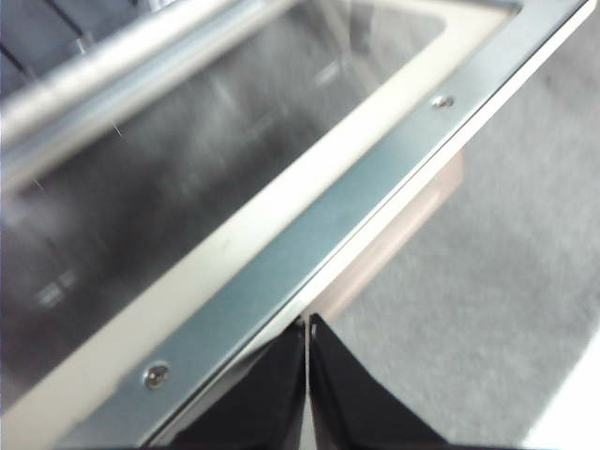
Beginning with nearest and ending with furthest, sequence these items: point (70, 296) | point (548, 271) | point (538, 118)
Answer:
point (70, 296) < point (548, 271) < point (538, 118)

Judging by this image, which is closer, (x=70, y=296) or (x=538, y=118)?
(x=70, y=296)

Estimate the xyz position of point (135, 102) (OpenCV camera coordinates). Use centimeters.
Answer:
(-10.5, -7.5, 26.1)

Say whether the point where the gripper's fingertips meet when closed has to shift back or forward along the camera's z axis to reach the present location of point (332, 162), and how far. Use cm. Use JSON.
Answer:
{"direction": "forward", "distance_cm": 2.7}

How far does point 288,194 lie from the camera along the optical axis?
0.145 meters

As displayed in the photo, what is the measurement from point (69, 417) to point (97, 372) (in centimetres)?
1.3

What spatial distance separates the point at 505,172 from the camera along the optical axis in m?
0.288

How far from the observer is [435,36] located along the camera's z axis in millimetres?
189

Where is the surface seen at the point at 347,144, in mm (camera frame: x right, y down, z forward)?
(15, -29, 154)

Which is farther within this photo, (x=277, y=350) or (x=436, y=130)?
(x=436, y=130)

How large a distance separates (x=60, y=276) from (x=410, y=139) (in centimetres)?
18.4

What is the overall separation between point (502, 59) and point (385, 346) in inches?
6.24

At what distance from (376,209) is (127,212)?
17.0cm

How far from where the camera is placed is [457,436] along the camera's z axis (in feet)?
0.771

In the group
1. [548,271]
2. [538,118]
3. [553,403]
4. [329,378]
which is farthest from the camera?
[538,118]

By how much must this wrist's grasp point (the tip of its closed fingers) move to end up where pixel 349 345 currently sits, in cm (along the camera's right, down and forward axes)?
(2.2, 3.7, 11.5)

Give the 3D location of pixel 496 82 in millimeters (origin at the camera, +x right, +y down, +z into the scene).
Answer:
(62, -47, 139)

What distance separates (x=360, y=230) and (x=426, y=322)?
150 mm

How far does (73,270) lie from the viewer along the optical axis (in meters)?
0.219

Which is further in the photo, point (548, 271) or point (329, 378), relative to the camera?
point (548, 271)

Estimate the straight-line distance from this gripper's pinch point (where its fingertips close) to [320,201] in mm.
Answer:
39

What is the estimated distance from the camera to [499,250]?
271 mm

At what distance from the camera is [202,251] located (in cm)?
14.0

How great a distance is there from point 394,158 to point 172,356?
0.285ft

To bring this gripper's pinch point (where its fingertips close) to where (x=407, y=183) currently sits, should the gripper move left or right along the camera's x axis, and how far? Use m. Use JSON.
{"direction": "right", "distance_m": 0.029}

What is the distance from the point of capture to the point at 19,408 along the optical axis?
4.74 inches

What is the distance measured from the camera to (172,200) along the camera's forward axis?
248mm
